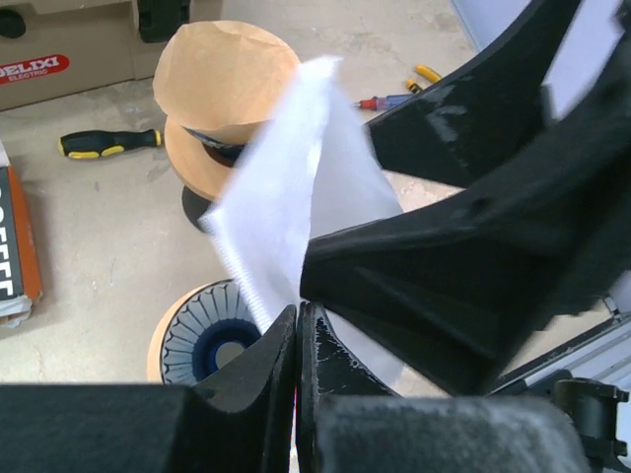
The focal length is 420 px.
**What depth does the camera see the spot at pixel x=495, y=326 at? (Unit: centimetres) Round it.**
That's 12 centimetres.

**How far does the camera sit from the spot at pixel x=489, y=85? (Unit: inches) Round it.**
Depth: 7 inches.

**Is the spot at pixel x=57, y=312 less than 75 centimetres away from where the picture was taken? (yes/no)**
Yes

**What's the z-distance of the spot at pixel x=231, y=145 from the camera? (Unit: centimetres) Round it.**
The spot at pixel x=231, y=145 sits about 32 centimetres away.

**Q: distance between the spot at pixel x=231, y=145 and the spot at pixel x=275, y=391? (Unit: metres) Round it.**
That's roughly 0.26 metres.

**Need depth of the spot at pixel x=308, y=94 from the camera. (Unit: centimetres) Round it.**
Its depth is about 13 centimetres.

